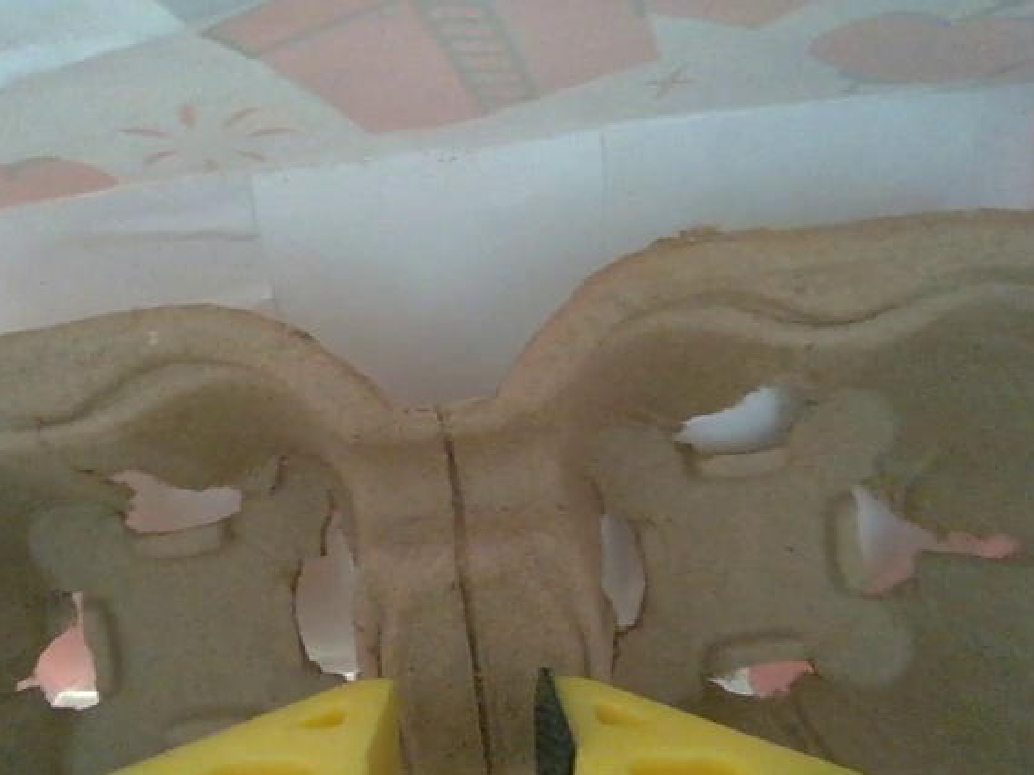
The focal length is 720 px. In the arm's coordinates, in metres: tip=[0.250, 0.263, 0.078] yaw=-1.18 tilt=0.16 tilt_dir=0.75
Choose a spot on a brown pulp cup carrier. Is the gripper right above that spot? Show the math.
Brown pulp cup carrier: pixel (430, 496)
Going straight down, the gripper lands at: (470, 705)
Gap right in the image ≈ -0.005 m
Gap up in the image ≈ 0.027 m
Image right, in the arm's axes = (cos(yaw), sin(yaw)) = (cos(-1.18), sin(-1.18)) = (0.381, -0.925)
Image up, in the arm's axes = (-sin(yaw), cos(yaw)) = (0.925, 0.381)
Move = gap right * image right + gap up * image up = -0.005 * (0.381, -0.925) + 0.027 * (0.925, 0.381) = (0.023, 0.015) m
New position = tip + move = (0.250, 0.263) + (0.023, 0.015) = (0.273, 0.278) m
Length of the move = sqrt(0.023^2 + 0.015^2) = 0.027 m
Lined up (within 0.02 m)? 0.027 >= 0.02, so no
